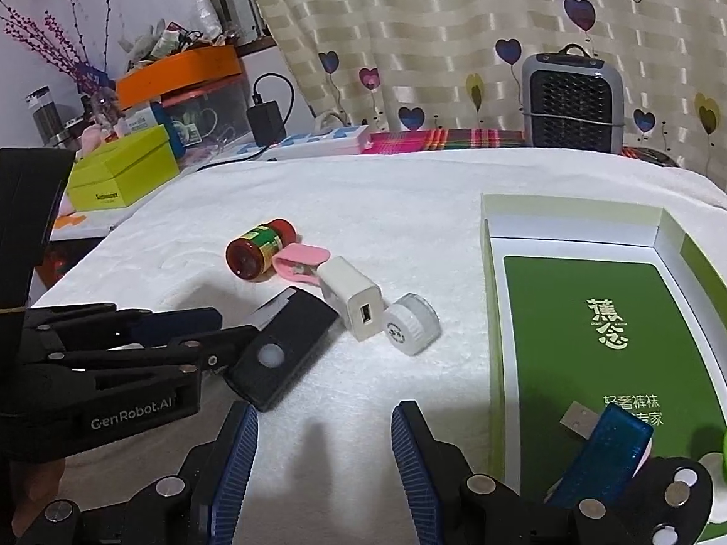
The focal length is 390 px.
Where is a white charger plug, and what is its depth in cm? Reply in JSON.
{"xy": [353, 294], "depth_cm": 19.5}
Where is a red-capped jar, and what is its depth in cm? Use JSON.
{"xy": [248, 254], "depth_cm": 26.2}
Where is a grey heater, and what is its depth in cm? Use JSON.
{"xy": [572, 95], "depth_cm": 28.5}
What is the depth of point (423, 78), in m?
0.578
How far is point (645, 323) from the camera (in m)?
0.159
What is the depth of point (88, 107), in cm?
92.9
